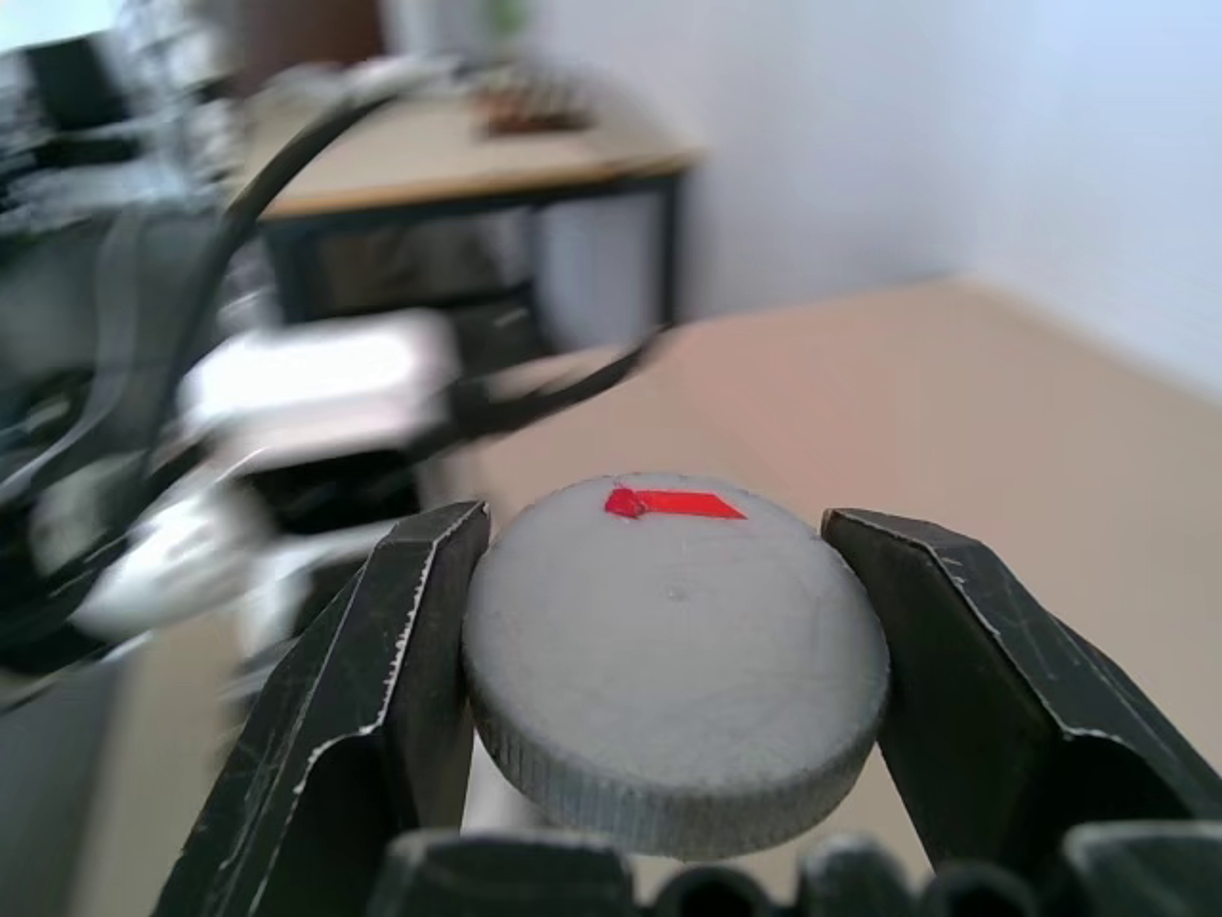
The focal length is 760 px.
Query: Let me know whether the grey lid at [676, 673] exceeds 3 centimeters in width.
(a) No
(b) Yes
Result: (b) Yes
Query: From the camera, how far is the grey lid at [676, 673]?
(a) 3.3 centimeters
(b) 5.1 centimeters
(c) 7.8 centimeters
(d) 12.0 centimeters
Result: (c) 7.8 centimeters
